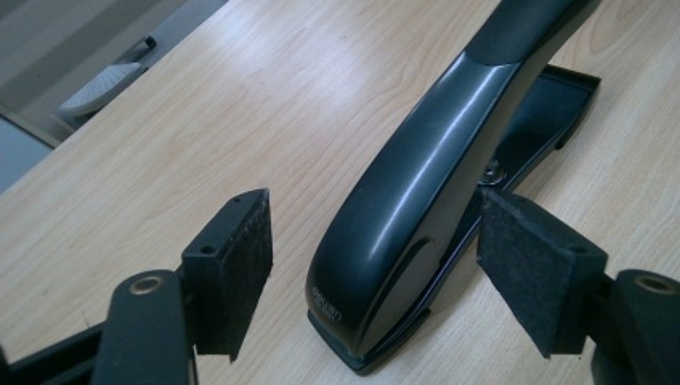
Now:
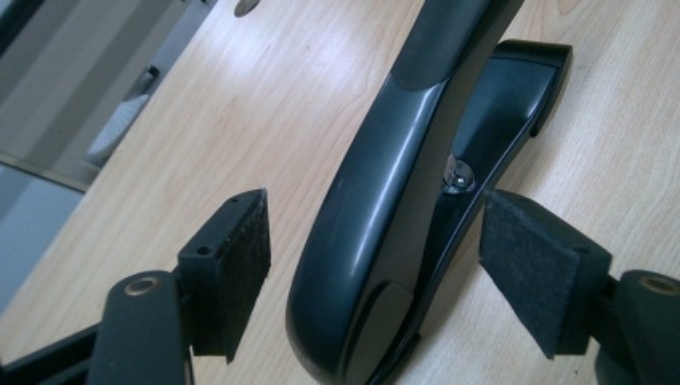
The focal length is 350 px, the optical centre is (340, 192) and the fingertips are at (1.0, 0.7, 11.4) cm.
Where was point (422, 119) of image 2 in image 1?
[493, 91]
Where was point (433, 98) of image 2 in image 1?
[506, 75]
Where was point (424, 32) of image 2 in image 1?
[505, 17]
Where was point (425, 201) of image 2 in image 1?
[474, 174]
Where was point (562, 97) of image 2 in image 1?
[587, 119]
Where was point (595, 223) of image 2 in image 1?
[608, 231]
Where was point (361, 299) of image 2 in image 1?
[403, 252]
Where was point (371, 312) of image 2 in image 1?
[408, 265]
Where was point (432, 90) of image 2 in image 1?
[506, 68]
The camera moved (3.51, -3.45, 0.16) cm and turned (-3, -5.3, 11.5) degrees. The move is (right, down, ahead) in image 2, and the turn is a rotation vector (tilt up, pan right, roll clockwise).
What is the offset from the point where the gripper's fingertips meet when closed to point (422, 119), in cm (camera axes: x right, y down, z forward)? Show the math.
Same point in image 1: (493, 91)
Lens distortion: small
Without the rotation = (493, 91) rotated by (3, 5.3, -11.5) degrees = (509, 32)
Shift in x = 509 − 422 = 87 px
Pixels from centre = 509 − 340 = 169 px
Depth = (focal length × move right − pixels from centre × move ahead) / shift = (350 × 3.51 − 169 × 0.16) / 87 = (1228.5 − 27.04) / 87 = 1201.46 / 87 = 13.8 cm
Right of the camera = (x − centre x) × depth / focal length = (422 − 340) × 13.8 / 350 = 3.2 cm
Down from the camera = (y − centre y) × depth / focal length = (119 − 192) × 13.8 / 350 = -2.9 cm
From the fingertips = (right, down, depth) − fingertips = (3.2, -2.9, 13.8) − (1.0, 0.7, 11.4) = (2.2, -3.6, 2.4) cm
Between the fingers? no
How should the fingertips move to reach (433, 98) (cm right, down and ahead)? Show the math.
Same point in image 1: (506, 75)
Lens distortion: small
Without the rotation = (506, 75) rotated by (3, 5.3, -11.5) degrees = (521, 12)
Shift in x = 521 − 433 = 88 px
Pixels from centre = 521 − 340 = 181 px
Depth = (focal length × move right − pixels from centre × move ahead) / shift = (350 × 3.51 − 181 × 0.16) / 88 = (1228.5 − 28.96) / 88 = 1199.54 / 88 = 13.6 cm
Right of the camera = (x − centre x) × depth / focal length = (433 − 340) × 13.6 / 350 = 3.6 cm
Down from the camera = (y − centre y) × depth / focal length = (98 − 192) × 13.6 / 350 = -3.7 cm
From the fingertips = (right, down, depth) − fingertips = (3.6, -3.7, 13.6) − (1.0, 0.7, 11.4) = (2.6, -4.4, 2.2) cm
Between the fingers? no
